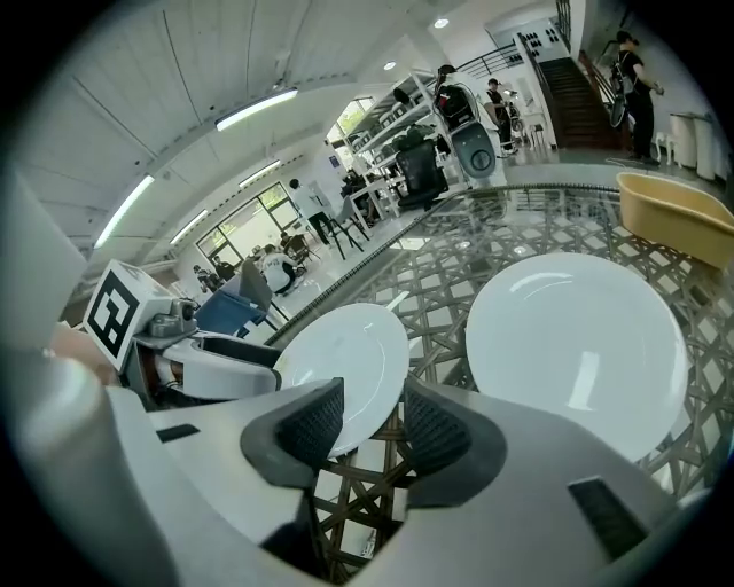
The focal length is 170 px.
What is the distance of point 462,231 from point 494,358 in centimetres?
23.6

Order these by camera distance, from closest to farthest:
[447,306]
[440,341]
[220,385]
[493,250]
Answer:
[220,385]
[440,341]
[447,306]
[493,250]

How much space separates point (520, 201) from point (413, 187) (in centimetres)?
207.7

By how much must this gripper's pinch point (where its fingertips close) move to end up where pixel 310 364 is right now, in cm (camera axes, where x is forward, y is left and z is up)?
(5.0, 5.1, -1.3)

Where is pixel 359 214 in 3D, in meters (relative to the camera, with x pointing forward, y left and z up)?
(2.594, 0.172, 1.285)

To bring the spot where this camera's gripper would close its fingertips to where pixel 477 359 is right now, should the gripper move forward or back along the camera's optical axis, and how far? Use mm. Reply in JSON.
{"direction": "back", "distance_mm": 19}

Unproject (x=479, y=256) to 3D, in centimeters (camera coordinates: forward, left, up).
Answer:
(19.2, -13.7, 5.0)

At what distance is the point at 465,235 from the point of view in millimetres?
242

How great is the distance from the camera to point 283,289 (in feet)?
8.859

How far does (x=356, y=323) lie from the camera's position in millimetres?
160

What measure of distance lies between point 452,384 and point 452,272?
134 mm

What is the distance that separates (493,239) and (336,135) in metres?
5.425

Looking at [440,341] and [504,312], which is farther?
[440,341]

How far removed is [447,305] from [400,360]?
79 millimetres

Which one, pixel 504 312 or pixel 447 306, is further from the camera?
pixel 447 306

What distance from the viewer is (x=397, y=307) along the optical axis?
0.199 meters

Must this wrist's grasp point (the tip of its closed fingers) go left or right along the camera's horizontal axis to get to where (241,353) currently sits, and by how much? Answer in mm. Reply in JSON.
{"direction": "left", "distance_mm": 149}

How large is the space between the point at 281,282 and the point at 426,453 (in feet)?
9.671

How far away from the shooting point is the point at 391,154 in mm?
2427

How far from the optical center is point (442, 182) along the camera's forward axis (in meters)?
1.662

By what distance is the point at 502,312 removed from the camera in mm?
103

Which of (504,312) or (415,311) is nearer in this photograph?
(504,312)

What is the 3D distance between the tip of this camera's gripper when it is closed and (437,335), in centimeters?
7.9

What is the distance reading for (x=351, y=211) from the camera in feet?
7.471

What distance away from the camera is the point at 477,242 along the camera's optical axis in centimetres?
21.5

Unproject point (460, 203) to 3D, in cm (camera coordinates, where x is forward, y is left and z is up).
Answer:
(33.7, -20.2, 20.8)

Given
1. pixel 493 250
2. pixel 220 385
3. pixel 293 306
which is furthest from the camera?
pixel 293 306
